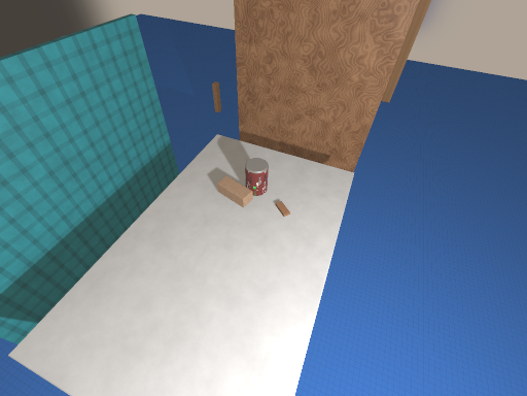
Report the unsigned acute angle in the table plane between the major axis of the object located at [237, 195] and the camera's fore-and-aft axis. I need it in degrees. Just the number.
54
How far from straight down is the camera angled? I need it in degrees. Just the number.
42
